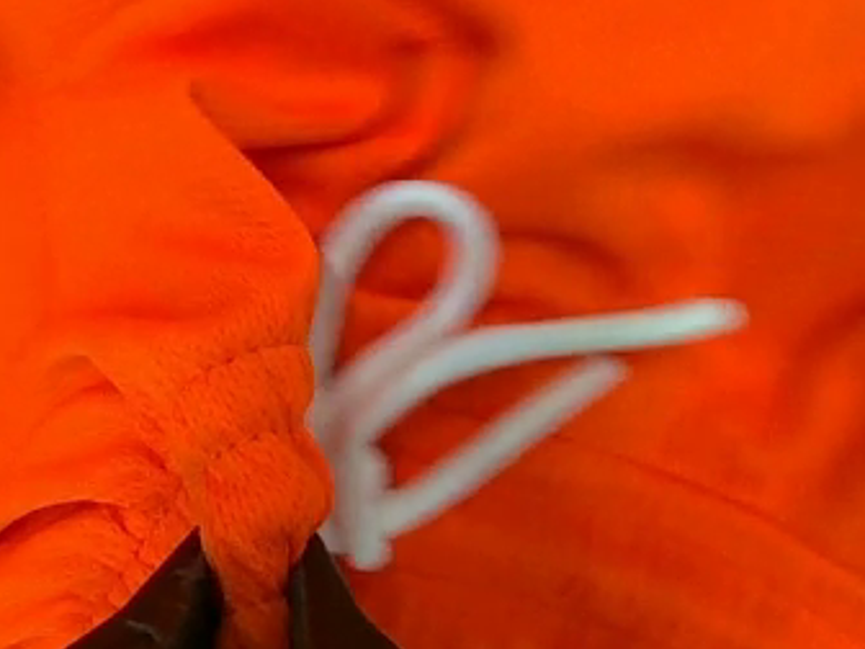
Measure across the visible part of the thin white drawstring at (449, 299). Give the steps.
Actual span: about 5.4 cm
Edges: (376, 190), (542, 438)
Span in the image = sqrt((542 - 376)^2 + (438 - 190)^2) = 298 px
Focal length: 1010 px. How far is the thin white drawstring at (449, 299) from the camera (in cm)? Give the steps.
Depth = focal length * actual span / span in the image = 1010 * 5.4 / 298 = 18.3 cm
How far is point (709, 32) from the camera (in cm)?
16.9
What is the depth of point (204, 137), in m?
0.160
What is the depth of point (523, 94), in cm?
17.2
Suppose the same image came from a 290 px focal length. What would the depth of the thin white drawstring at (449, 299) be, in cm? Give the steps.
Depth = focal length * actual span / span in the image = 290 * 5.4 / 298 = 5.3 cm
